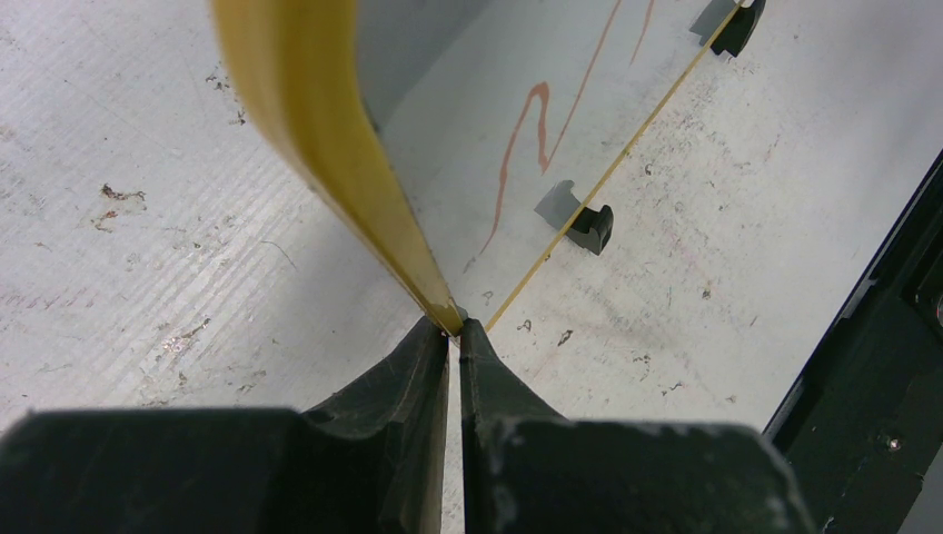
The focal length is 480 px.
How far apart sideways are the gripper tips and the short curved stroke located at 542,89, and in what direction? -> Right: 0.041 m
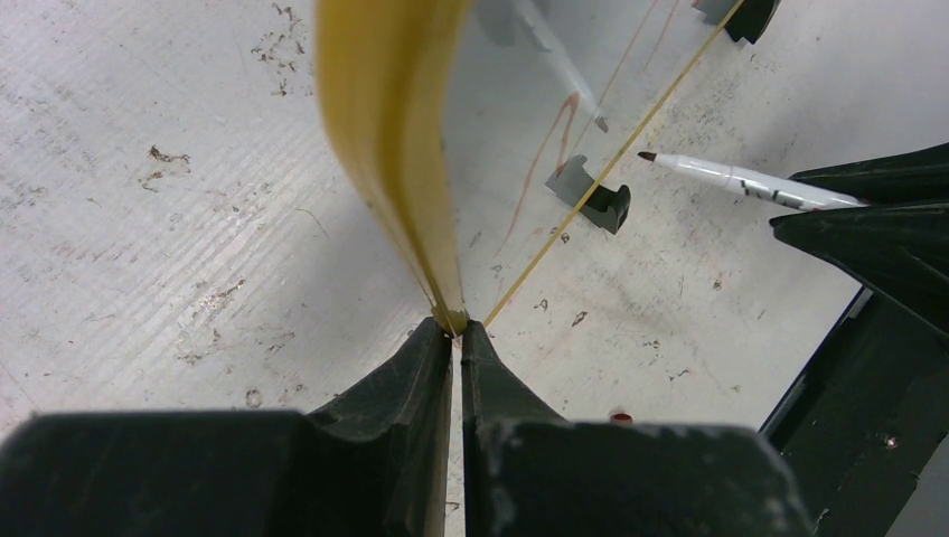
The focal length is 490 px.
How far apart sideways are the gripper tips and the marker located at 786,192, and in what direction? -> Right: 0.126 m
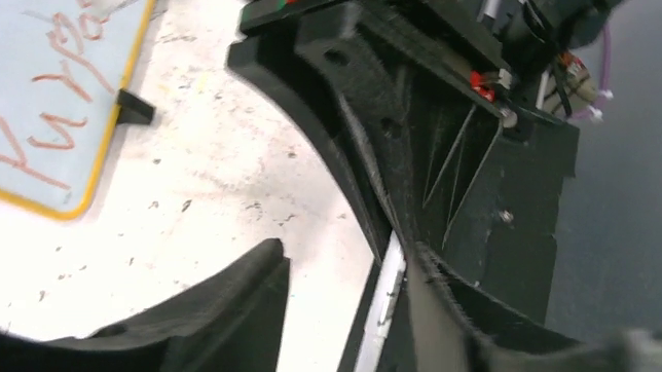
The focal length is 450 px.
How far apart sideways are the gripper tips and the whiteboard located at 31,60, and in what direction? -> Left: 0.202 m
